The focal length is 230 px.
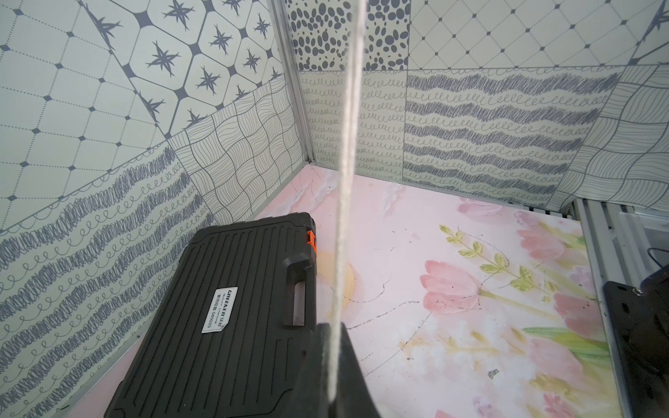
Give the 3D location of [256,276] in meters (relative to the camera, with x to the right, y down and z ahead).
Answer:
(-0.133, 0.122, 0.424)

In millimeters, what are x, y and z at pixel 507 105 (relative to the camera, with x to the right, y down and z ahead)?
(373, -195, 494)

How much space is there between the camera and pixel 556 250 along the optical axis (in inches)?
17.83

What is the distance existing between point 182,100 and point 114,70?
0.107 meters

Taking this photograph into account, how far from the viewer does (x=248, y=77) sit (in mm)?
587

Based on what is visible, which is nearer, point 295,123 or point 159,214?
point 159,214

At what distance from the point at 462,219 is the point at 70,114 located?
728mm

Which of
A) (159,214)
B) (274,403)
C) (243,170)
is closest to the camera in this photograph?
(274,403)

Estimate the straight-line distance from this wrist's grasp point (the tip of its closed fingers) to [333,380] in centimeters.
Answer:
3.0

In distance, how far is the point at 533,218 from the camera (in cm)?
51.3

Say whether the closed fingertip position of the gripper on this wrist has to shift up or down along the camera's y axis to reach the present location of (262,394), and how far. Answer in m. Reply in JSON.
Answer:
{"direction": "down", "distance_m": 0.173}

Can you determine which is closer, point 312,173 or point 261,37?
point 261,37

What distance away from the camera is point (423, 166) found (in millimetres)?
682

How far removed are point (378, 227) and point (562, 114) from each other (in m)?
0.417

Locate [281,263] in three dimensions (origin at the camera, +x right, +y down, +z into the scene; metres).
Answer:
(-0.090, 0.103, 0.434)

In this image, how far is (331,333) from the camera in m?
0.078

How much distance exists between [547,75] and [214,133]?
681mm

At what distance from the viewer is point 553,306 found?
1.266 feet

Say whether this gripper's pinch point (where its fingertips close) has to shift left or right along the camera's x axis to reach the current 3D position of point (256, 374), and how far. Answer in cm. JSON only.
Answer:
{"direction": "left", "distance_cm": 9.8}

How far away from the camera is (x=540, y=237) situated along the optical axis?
0.480 meters

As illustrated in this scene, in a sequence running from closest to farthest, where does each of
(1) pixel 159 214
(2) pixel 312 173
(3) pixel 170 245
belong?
(1) pixel 159 214 < (3) pixel 170 245 < (2) pixel 312 173

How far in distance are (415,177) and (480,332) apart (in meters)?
0.435

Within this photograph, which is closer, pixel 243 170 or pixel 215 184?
pixel 215 184

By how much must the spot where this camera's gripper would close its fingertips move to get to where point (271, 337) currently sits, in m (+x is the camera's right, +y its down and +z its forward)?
(-0.086, 0.132, 0.246)

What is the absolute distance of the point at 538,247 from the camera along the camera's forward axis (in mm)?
464

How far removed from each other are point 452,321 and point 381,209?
28.1 cm

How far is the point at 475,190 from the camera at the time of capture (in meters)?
0.648
